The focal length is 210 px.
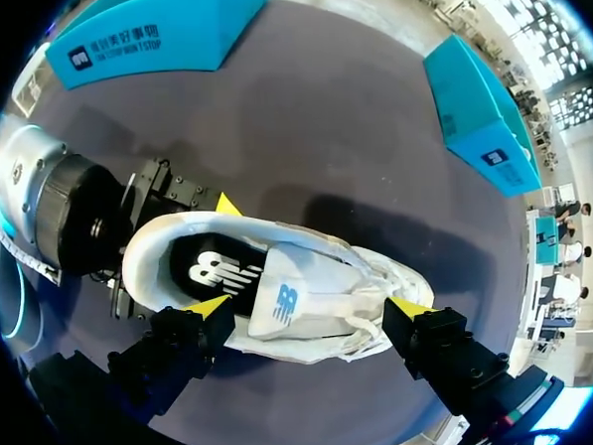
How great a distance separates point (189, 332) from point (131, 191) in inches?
4.73

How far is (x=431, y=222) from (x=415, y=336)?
10.27 inches

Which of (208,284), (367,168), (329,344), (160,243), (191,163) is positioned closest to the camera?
(160,243)

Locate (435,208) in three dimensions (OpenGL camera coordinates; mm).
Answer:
(217, 23, -275)

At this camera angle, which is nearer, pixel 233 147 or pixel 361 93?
pixel 233 147

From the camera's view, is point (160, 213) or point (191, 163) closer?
point (160, 213)

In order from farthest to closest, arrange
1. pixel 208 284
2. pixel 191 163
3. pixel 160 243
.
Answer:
pixel 191 163
pixel 208 284
pixel 160 243

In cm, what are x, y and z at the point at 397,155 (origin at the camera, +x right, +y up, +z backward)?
(14.6, 9.8, -26.7)

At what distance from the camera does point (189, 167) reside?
198mm

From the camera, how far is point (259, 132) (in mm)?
222

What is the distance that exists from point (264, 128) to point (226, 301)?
19.2cm

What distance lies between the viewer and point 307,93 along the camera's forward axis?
0.24 meters

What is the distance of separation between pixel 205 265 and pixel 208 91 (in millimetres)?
212

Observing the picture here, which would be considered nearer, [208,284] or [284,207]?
[208,284]

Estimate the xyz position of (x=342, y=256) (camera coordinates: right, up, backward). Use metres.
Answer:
(0.027, -0.020, -0.121)

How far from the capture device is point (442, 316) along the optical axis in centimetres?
6.5

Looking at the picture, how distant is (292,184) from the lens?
0.22 meters

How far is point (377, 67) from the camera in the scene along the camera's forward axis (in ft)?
0.96

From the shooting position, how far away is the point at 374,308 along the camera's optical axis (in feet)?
0.49

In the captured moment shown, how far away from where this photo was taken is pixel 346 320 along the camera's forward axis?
0.14 metres

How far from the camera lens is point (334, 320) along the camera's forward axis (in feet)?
0.45

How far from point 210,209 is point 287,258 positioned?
3.19 inches

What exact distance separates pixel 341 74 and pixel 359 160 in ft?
0.52
